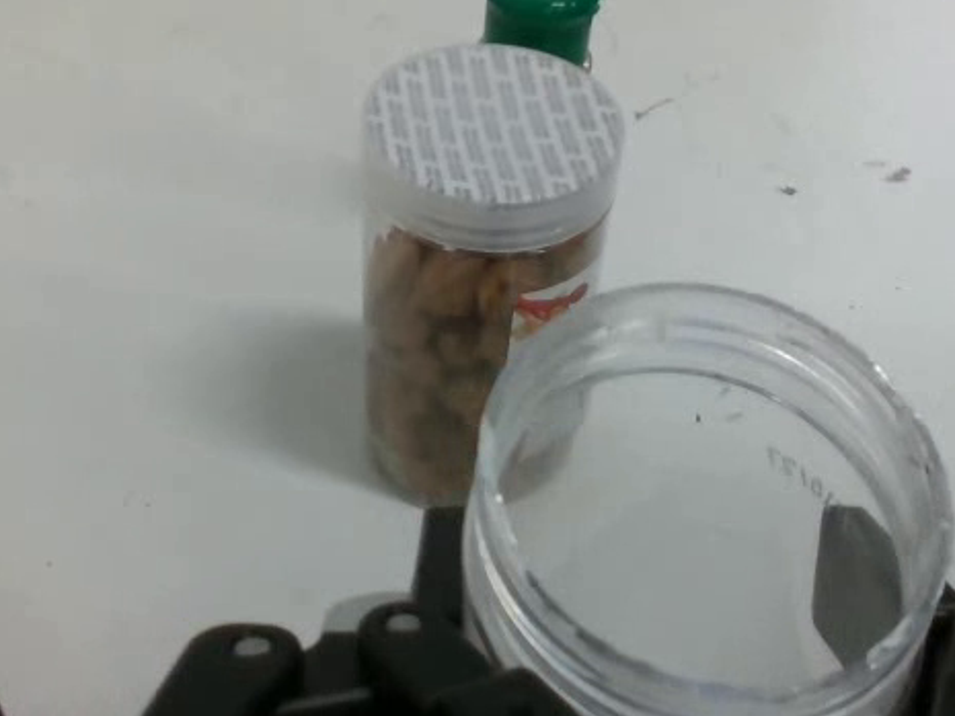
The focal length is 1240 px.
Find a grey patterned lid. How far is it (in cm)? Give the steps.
Location: (489, 138)
Endpoints: (366, 147), (621, 147)
Apparent size = 621 - 366 = 255 px
Real size ≈ 6.1 cm
Distance = focal length × real size / apparent size = 1240 × 6.1 / 255 = 29.7 cm
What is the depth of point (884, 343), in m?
0.436
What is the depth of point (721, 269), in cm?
45.7
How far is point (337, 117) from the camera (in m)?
0.507
